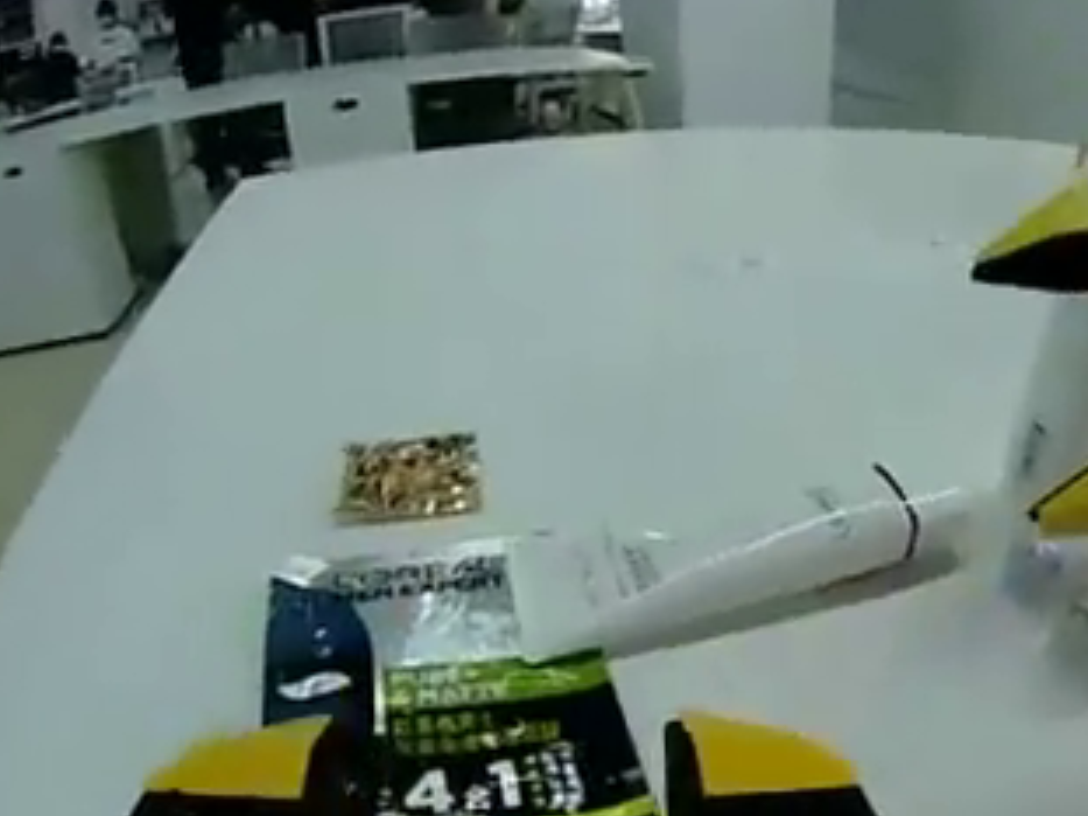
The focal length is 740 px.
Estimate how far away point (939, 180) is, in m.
0.769
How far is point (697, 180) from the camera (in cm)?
76.4
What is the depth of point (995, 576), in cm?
24.2
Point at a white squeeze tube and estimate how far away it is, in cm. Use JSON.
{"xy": [851, 541], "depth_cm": 24.8}
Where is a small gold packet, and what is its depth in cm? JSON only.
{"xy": [393, 478], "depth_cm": 34.1}
